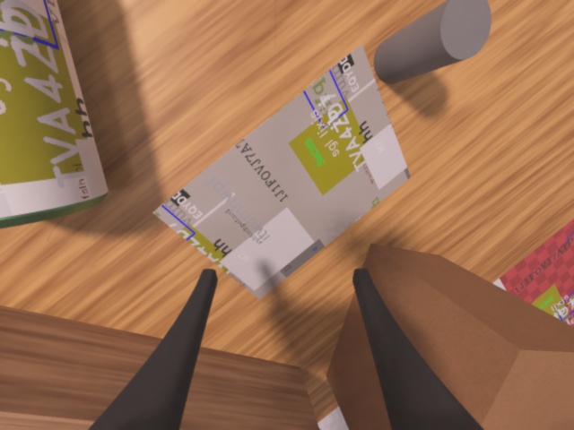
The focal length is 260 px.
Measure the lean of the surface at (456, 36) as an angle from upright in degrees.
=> 90 deg
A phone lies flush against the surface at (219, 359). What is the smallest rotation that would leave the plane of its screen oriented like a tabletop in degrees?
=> 90 deg
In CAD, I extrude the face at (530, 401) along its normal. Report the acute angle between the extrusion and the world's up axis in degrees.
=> 0 deg
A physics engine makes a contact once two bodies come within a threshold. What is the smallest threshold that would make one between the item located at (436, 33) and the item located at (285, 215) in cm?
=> 1.3 cm
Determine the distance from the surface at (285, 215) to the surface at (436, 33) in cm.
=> 12.6 cm
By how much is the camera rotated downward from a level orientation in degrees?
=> 70 deg
